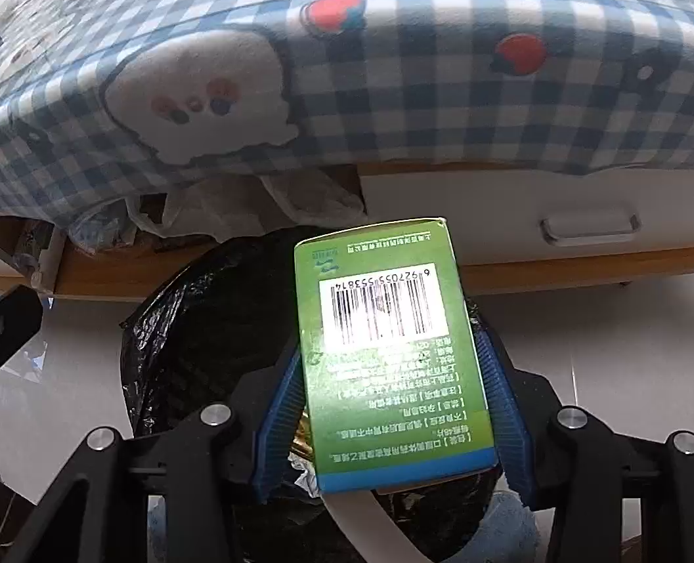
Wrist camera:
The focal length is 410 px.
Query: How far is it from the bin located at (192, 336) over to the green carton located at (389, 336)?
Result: 28 centimeters
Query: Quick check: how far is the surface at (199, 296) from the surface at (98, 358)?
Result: 45 centimeters
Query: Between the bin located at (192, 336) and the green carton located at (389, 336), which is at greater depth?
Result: the bin
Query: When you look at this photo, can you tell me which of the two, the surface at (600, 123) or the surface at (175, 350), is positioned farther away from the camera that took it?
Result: the surface at (175, 350)
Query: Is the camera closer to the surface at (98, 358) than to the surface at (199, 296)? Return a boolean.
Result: false
